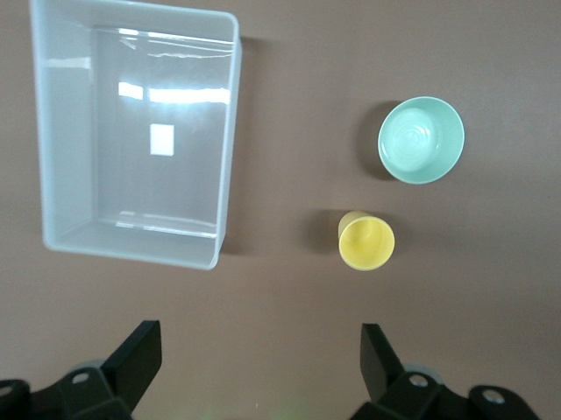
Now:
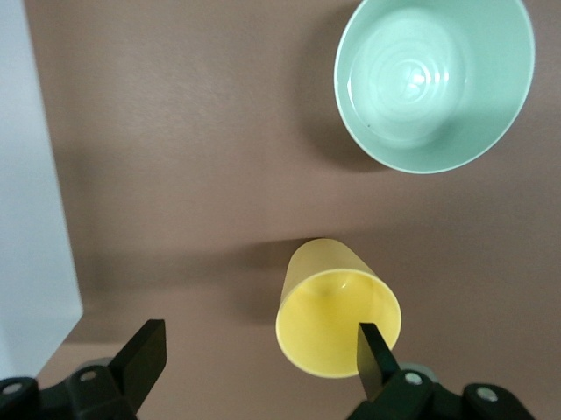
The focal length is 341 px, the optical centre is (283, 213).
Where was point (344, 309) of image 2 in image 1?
[366, 247]
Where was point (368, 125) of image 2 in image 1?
[389, 158]
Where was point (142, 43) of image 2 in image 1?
[289, 106]
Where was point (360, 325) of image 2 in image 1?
on the gripper
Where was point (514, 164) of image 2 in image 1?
[459, 185]
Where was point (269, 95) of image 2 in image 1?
[344, 138]
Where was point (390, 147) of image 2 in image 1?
[398, 169]
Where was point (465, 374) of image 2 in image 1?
[426, 298]
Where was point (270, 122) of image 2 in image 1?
[342, 150]
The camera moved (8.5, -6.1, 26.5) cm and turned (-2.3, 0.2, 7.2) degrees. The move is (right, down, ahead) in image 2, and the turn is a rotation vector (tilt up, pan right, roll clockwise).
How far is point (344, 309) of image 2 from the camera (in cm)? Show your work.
In image 1: (366, 247)
Lens distortion: small
Corrected for the turn = (366, 247) rotated by (2.3, -0.2, -7.2) degrees = (367, 223)
Parallax in y = 223 - 309 = -86 px
Pixels from centre = 223 - 213 = 10 px
Depth = (focal length × move down - pixels from centre × move ahead) / parallax = (341 × (-6.1) - 10 × 26.5) / (-86) = (-2080.1 - 265) / (-86) = -2345.1 / (-86) = 27.3 cm
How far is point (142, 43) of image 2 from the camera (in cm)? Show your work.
In image 1: (289, 106)
Lens distortion: small
Corrected for the turn = (289, 106) rotated by (2.3, -0.2, -7.2) degrees = (273, 91)
Parallax in x = 273 - 142 = 131 px
Pixels from centre = 273 - 283 = -10 px
Depth = (focal length × move right - pixels from centre × move ahead) / parallax = (341 × 8.5 - (-10) × 26.5) / 131 = (2898.5 - (-265)) / 131 = 3163.5 / 131 = 24.1 cm
